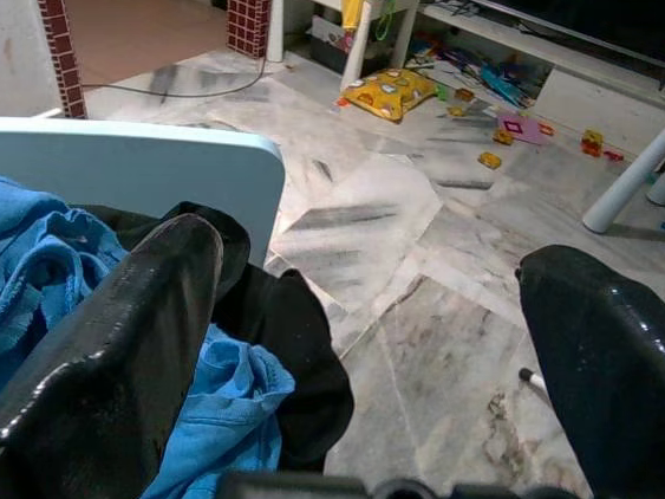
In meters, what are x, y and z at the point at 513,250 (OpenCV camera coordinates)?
(0.496, 0.003, 1.305)

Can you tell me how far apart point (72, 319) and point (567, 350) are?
7.9 cm

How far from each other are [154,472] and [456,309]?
3.620 ft

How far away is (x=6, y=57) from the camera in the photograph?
1102 mm

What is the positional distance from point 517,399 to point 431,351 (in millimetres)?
196

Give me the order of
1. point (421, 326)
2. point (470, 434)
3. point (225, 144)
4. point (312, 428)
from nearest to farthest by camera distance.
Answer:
point (312, 428) < point (225, 144) < point (470, 434) < point (421, 326)

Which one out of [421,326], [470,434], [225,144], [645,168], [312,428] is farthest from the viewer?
[645,168]

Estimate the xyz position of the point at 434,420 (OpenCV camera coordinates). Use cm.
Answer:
(19.7, 33.1, 92.5)

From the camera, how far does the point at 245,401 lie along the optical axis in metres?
0.240

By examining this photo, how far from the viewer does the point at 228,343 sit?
0.262 m

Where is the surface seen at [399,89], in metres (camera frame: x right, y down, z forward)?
(0.243, -0.574, 1.706)

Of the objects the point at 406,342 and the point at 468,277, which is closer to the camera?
the point at 406,342

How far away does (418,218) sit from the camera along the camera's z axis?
132.9 centimetres

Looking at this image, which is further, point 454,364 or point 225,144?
point 454,364

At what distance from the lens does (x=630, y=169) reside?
1293mm

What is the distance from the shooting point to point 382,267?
3.847ft

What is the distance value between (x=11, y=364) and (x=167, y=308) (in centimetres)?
18.2

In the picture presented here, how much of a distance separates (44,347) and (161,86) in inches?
65.13

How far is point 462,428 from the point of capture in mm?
922

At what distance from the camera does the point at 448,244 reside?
127.7 centimetres

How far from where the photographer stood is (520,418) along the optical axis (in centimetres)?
95.7

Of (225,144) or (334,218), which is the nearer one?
(225,144)

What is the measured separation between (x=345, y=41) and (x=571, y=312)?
5.904ft
